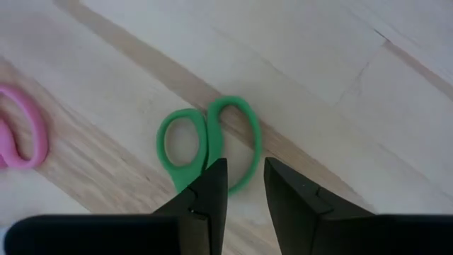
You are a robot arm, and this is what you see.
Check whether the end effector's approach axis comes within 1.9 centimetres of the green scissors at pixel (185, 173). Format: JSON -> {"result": false}
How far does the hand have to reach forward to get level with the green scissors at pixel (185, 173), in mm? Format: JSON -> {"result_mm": 13}
